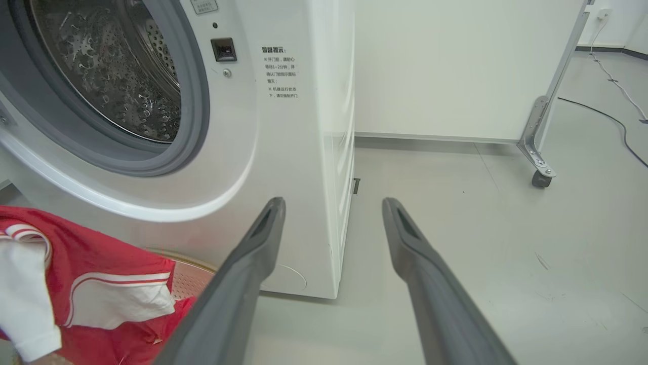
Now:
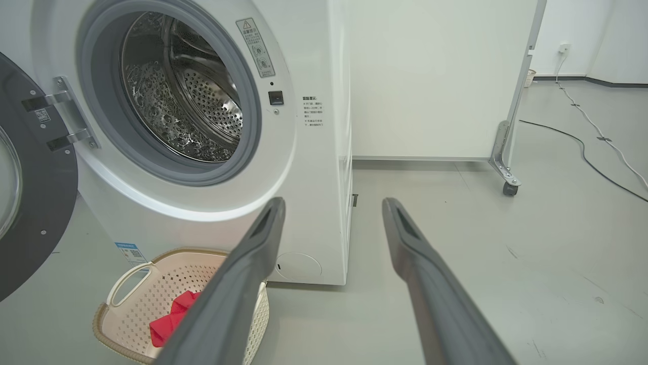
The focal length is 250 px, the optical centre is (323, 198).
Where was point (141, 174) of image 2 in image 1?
[72, 159]
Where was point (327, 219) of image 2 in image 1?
[311, 227]
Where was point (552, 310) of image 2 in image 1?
[587, 341]
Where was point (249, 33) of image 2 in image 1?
out of view
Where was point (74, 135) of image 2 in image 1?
out of view
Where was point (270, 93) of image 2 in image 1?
[214, 42]
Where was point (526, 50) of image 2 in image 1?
[583, 7]
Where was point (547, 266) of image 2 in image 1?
[583, 281]
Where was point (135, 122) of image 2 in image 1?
[63, 90]
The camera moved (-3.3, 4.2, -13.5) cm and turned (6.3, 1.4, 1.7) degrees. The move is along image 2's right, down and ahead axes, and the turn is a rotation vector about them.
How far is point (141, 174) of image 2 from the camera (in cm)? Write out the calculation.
Match in image 1: (72, 159)
Lens distortion: too large to triangulate
Depth ≈ 51.1 cm
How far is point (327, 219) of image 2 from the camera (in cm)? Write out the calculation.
Match in image 1: (311, 227)
Lens distortion: small
Corrected for the turn = (311, 227) rotated by (-6.3, -1.4, -1.7) degrees = (306, 256)
Shift in y = 256 − 219 = 37 px
Pixels from centre = 256 − 198 = 58 px
Depth = (focal length × move down − pixels from centre × move ahead) / shift = (250 × 4.2 − 58 × (-13.5)) / 37 = (1050 − (-783)) / 37 = 1833 / 37 = 49.5 cm
